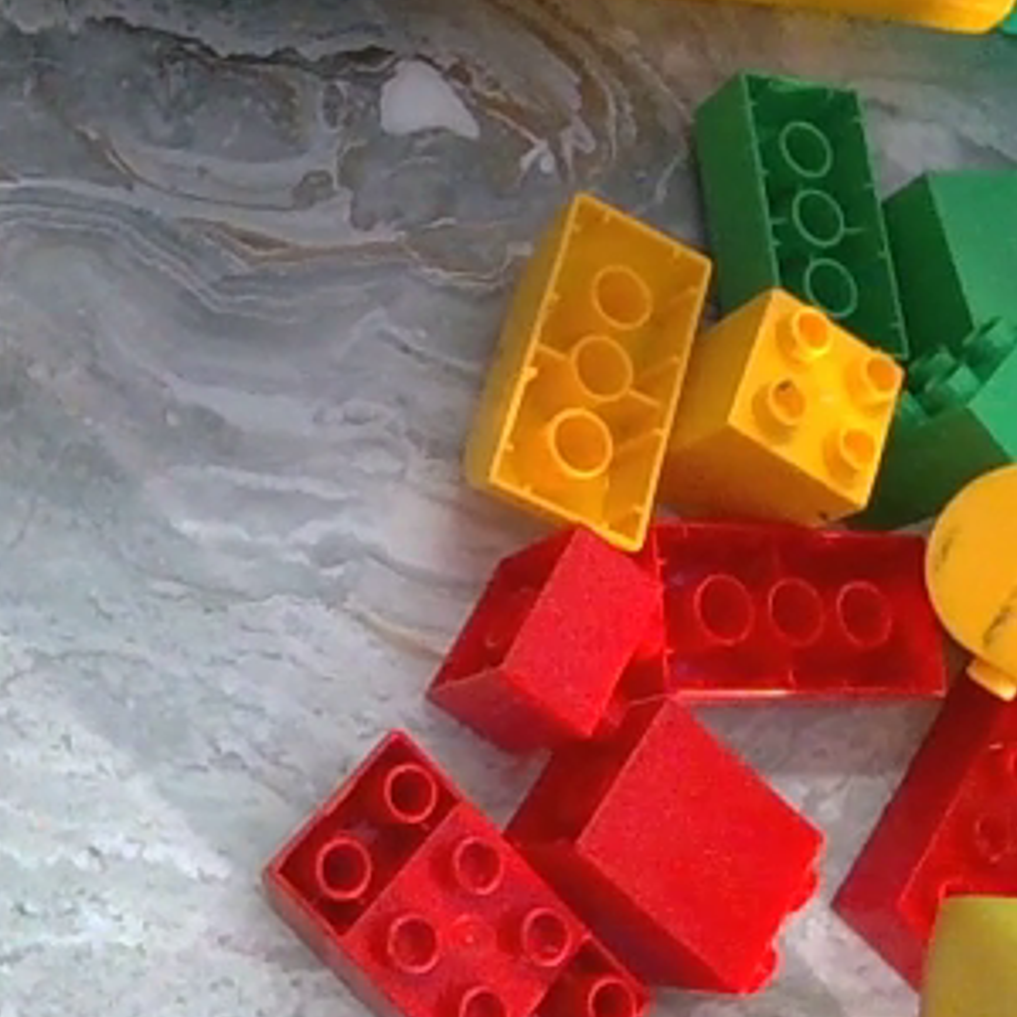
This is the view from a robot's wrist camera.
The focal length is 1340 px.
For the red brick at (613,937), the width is 4.7 cm.
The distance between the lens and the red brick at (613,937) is 22.5 cm.
